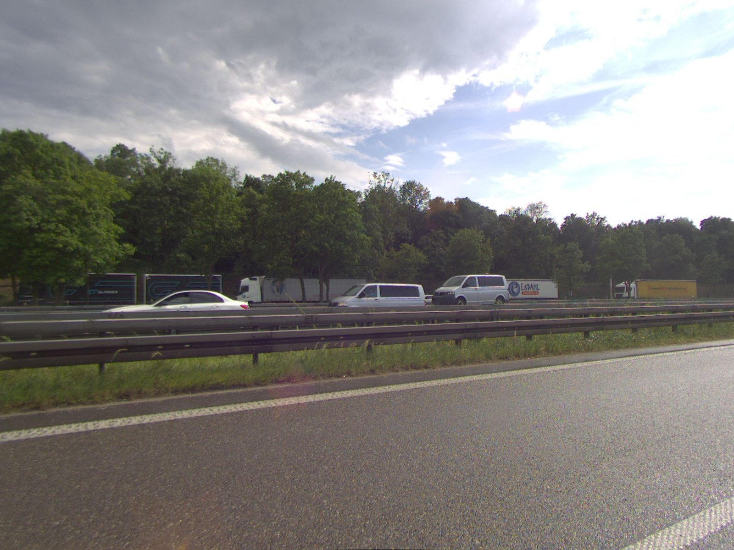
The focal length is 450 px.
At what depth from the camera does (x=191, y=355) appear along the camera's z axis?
7117 millimetres

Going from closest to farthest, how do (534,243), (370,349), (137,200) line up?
(370,349), (137,200), (534,243)

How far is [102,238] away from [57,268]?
3235 millimetres

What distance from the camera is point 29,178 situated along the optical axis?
95.1ft

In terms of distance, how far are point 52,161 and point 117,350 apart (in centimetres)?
3266

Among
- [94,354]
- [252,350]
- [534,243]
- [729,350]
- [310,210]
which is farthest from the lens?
[534,243]

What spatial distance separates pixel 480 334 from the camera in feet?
27.8

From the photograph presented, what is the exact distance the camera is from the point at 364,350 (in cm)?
744

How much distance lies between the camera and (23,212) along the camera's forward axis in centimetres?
2779

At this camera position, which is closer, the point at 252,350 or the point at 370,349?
the point at 252,350

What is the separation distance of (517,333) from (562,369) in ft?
9.90

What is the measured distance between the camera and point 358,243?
3937 centimetres

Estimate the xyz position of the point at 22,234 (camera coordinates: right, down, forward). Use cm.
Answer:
(-2062, -233, 2809)

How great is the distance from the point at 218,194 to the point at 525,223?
2209 inches

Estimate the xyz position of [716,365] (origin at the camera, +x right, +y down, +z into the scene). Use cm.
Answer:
(615, 152, 767)

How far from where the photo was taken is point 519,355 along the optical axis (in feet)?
28.1

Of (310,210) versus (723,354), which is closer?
(723,354)

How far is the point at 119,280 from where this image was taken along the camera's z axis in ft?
157

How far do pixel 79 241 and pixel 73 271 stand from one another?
209cm

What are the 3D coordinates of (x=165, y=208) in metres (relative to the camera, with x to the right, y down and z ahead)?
(-24.64, -7.87, 56.63)

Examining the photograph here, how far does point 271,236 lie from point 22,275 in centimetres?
1769

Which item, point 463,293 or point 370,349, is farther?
point 463,293

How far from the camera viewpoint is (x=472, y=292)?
25.5 metres
